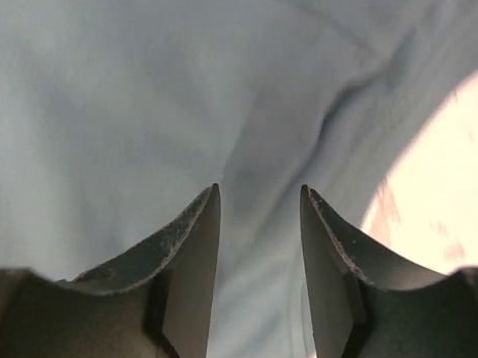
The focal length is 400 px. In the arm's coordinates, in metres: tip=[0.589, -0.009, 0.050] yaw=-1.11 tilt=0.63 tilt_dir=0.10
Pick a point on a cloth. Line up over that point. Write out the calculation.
Cloth: pixel (146, 49)
Where the gripper would land: (246, 176)
Offset right in the picture ≈ -0.036 m
Offset up in the picture ≈ 0.054 m
Picture right, in the arm's axes = (cos(yaw), sin(yaw)) = (cos(-1.11), sin(-1.11)) = (0.445, -0.896)
Picture up, in the arm's axes = (-sin(yaw), cos(yaw)) = (0.896, 0.445)
Move = offset right × picture right + offset up × picture up = -0.036 × (0.445, -0.896) + 0.054 × (0.896, 0.445) = (0.032, 0.056) m
Goal = tip + move = (0.589, -0.009) + (0.032, 0.056) = (0.621, 0.047) m
Length of the move = √(0.032² + 0.056²) = 0.064 m
Lined up before the move (within 0.02 m)? 0.064 ≥ 0.02, so no
